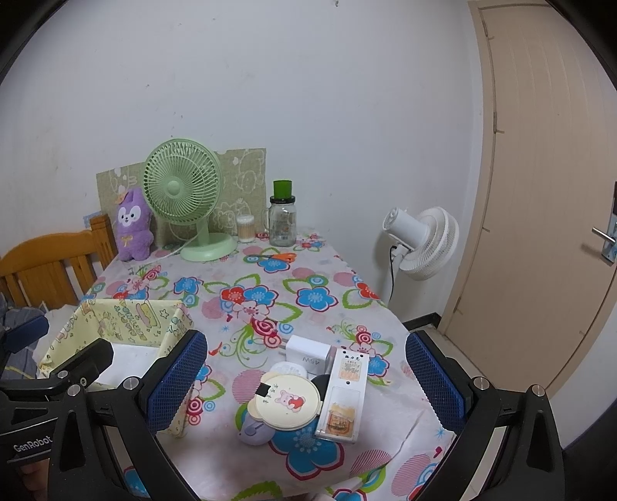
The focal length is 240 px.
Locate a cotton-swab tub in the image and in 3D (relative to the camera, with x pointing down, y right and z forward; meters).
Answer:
(246, 228), at (-0.107, -0.182, 0.698)

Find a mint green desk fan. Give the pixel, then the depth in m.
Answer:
(181, 193), 0.467 m

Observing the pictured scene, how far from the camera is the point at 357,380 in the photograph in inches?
9.85

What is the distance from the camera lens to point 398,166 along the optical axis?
0.83m

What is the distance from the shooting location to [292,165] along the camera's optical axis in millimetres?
726

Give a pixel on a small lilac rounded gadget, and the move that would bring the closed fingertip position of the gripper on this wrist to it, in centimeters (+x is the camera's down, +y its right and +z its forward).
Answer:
(253,428), offset (14.8, -6.1, 8.7)

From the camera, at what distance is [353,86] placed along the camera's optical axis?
2.095 feet

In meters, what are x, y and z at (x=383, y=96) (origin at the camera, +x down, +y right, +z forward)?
(-0.613, 0.280, 0.677)

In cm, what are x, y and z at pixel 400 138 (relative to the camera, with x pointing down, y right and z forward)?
(-48.6, 36.3, 77.3)

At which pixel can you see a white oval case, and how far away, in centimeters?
[291, 370], 28.6 centimeters

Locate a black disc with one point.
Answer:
[320, 382]

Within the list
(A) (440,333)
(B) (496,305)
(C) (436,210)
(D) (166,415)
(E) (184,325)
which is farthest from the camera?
(A) (440,333)

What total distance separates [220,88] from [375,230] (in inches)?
30.58

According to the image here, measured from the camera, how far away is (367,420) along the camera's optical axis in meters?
0.23

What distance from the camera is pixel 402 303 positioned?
1.20 m

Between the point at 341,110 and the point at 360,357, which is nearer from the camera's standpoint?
the point at 360,357

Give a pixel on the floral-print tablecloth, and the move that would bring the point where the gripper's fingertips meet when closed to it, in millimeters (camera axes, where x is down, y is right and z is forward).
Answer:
[270,297], offset (29, -72, 335)

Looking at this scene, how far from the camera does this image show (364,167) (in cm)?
79.4

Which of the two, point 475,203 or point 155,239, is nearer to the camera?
point 155,239

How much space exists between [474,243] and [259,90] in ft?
3.96

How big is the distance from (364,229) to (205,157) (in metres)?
0.65

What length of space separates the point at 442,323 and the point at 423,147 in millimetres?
1061

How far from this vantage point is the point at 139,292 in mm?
453
